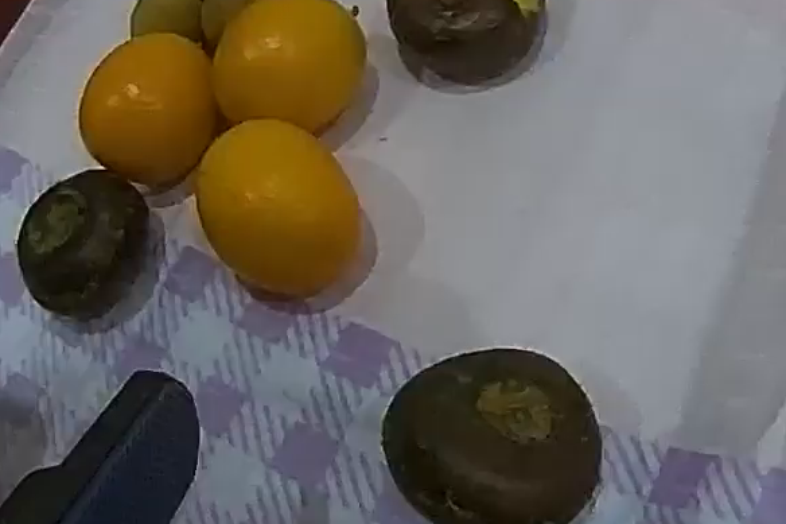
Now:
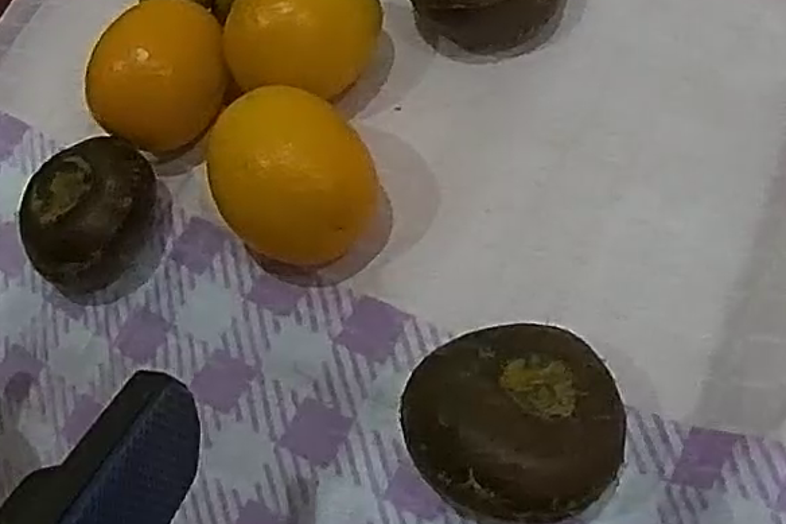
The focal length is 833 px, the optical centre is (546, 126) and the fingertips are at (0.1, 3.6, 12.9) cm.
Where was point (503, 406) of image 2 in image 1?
[481, 429]
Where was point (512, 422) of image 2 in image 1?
[489, 444]
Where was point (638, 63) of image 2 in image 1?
[619, 89]
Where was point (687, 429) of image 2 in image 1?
[664, 449]
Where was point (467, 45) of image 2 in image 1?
[449, 75]
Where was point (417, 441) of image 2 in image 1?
[398, 462]
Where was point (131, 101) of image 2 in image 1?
[123, 135]
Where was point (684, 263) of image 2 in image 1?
[664, 284]
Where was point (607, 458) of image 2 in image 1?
[584, 479]
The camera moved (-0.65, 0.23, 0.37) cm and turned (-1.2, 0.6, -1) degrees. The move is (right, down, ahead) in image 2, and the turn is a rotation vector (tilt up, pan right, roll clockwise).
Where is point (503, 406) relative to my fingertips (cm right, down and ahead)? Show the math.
Same point in image 1: (481, 429)
Lens distortion: small
Without the rotation = (481, 429) rotated by (1.2, -0.6, 1) degrees = (468, 408)
Disparity in x = 468 − 503 = -35 px
Pixels from centre = 468 − 546 = -78 px
Depth = (focal length × move right − pixels from centre × move ahead) ÷ disparity = (833 × (-0.65) − (-78) × 0.37) ÷ (-35) = (-541.45 − (-28.86)) ÷ (-35) = -512.59 ÷ (-35) = 14.6 cm
Right of the camera ≈ -0.8 cm
Down from the camera ≈ 5.1 cm
Offset = (right, down, depth) − fingertips = (-0.8, 5.1, 14.6) − (0.1, 3.6, 12.9) = (-0.9, 1.5, 1.7) cm
Would the fingertips close on that exact spot? no
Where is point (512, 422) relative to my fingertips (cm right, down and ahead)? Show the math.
Same point in image 1: (489, 444)
Lens distortion: noticeable, but triangulation still works here
Without the rotation = (489, 444) rotated by (1.2, -0.6, 1) degrees = (475, 423)
Disparity in x = 475 − 512 = -37 px
Pixels from centre = 475 − 546 = -71 px
Depth = (focal length × move right − pixels from centre × move ahead) ÷ disparity = (833 × (-0.65) − (-71) × 0.37) ÷ (-37) = (-541.45 − (-26.27)) ÷ (-37) = -515.18 ÷ (-37) = 13.9 cm
Right of the camera ≈ -0.6 cm
Down from the camera ≈ 5.2 cm
Offset = (right, down, depth) − fingertips = (-0.6, 5.2, 13.9) − (0.1, 3.6, 12.9) = (-0.7, 1.6, 1.0) cm
Would the fingertips close on that exact spot? maybe
